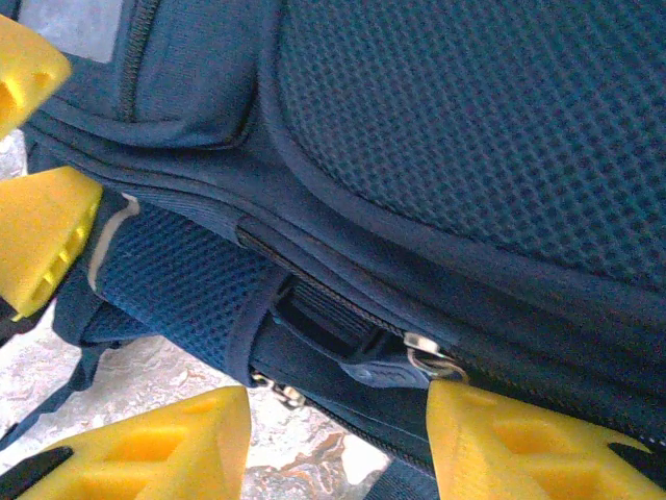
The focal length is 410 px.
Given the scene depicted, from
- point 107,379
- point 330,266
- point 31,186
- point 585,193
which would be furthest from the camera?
point 107,379

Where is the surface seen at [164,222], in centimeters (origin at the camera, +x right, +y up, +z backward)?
(-5.6, 0.9, -13.4)

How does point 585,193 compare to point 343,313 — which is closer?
point 585,193

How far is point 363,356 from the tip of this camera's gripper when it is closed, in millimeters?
12

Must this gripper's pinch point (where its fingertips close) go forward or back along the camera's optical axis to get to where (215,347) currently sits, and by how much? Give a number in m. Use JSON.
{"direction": "forward", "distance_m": 0.022}

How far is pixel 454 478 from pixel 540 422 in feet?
0.064

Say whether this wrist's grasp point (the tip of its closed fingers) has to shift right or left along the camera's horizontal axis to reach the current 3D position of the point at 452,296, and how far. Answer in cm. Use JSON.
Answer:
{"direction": "right", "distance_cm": 2.2}

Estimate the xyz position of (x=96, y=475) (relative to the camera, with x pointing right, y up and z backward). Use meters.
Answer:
(-0.035, -0.033, -0.059)

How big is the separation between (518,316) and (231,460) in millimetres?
62

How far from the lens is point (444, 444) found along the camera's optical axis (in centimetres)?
8.2

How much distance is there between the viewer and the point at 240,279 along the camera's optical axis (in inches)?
4.61

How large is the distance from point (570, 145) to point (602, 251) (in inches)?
0.70

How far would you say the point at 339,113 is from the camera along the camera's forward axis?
8.4 cm

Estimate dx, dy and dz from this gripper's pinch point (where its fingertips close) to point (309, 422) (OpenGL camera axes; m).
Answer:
(-0.012, -0.036, -0.075)

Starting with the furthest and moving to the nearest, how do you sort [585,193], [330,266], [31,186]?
[31,186]
[330,266]
[585,193]

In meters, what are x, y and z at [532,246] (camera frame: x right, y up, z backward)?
(0.032, 0.001, -0.067)

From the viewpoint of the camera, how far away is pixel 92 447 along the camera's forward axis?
65 millimetres

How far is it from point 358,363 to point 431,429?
2.2cm

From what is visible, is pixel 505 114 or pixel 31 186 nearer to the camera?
pixel 505 114

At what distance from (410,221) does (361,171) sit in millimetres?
14

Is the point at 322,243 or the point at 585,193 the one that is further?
the point at 322,243

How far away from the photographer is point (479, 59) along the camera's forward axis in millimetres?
72

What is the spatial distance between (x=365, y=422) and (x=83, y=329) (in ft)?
0.349

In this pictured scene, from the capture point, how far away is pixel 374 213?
0.080 meters

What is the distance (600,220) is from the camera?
63mm

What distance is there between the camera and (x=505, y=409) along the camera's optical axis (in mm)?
75

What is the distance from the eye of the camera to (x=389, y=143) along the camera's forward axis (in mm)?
79
